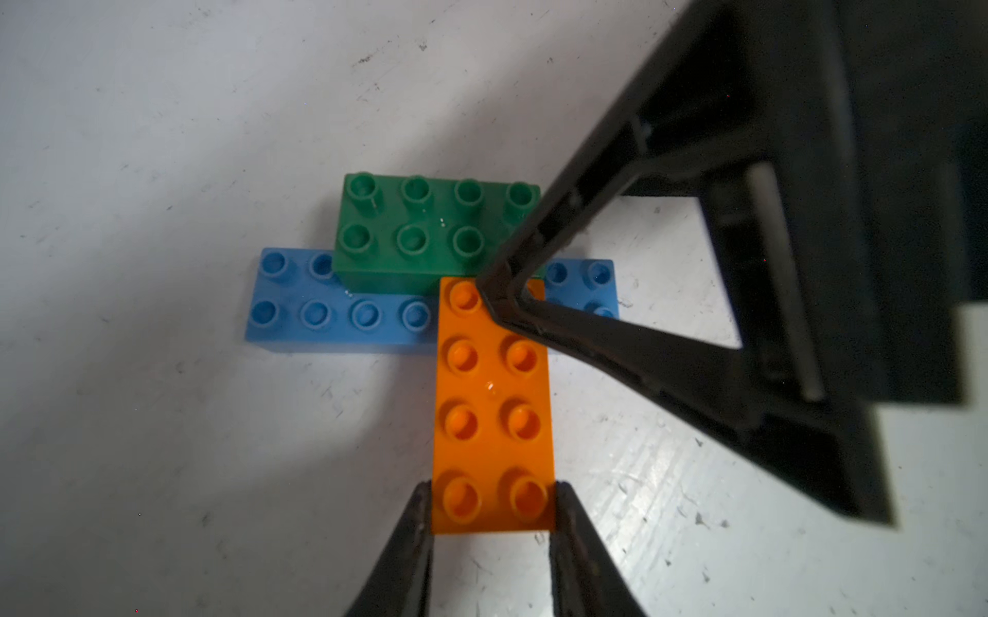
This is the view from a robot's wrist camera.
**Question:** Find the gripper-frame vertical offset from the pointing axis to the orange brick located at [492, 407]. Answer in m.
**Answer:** For the arm to point straight at the orange brick located at [492, 407], its up/down shift in gripper coordinates is 0.024 metres up.

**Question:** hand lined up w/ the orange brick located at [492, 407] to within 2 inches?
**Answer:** yes

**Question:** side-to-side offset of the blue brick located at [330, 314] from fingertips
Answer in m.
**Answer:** In the left-right direction, the blue brick located at [330, 314] is displaced from the claw by 0.051 metres left.

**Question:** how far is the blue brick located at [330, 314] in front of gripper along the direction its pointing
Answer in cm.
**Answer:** For the fingertips to be even with the blue brick located at [330, 314], the arm must advance 3.3 centimetres.

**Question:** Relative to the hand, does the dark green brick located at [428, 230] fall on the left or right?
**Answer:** In this image, the dark green brick located at [428, 230] sits on the gripper's left.

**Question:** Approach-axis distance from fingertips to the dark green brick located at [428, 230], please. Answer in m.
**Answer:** The along-axis distance from the fingertips to the dark green brick located at [428, 230] works out to 0.040 metres.

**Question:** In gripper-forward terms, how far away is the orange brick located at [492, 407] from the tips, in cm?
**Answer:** For the fingertips to be even with the orange brick located at [492, 407], the arm must advance 0.7 centimetres.

